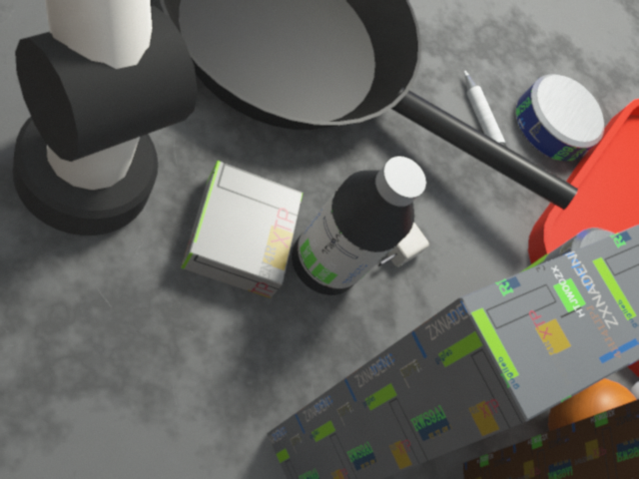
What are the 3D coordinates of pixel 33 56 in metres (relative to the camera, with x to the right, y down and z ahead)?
(-0.161, -0.103, 0.441)

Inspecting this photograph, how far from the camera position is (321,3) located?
0.741 m

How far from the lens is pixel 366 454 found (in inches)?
17.00

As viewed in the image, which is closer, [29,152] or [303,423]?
[303,423]

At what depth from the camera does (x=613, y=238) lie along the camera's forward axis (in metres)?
0.380

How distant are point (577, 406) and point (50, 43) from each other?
1.457ft

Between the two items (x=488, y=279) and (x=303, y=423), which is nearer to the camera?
(x=303, y=423)

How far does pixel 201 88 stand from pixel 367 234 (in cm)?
21.7

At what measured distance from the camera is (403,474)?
56.8cm

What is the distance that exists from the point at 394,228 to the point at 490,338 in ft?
0.683

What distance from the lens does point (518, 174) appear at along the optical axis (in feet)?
2.167

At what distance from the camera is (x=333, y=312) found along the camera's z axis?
60.5cm

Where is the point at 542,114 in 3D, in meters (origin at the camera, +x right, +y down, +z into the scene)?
(0.213, -0.119, 0.745)

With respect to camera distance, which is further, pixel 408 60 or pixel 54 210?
pixel 408 60

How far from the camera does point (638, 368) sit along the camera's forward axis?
2.254 feet

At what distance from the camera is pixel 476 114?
754mm

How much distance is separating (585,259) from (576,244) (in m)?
0.208
